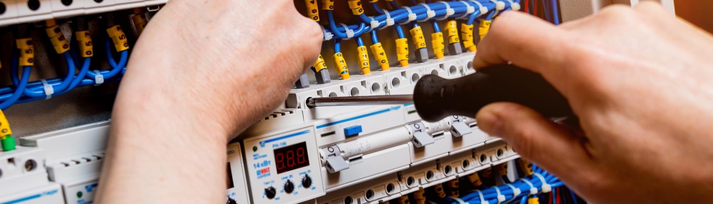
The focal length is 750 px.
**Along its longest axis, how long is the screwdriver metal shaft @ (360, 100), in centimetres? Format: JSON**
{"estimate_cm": 8.4}

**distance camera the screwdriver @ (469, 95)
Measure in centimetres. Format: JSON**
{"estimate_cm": 45.9}

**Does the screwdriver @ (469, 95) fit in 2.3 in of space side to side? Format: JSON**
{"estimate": true}

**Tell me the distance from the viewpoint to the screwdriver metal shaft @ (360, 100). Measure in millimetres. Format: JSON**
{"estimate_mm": 602}

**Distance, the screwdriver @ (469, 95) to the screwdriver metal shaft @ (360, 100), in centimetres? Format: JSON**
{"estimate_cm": 15.7}

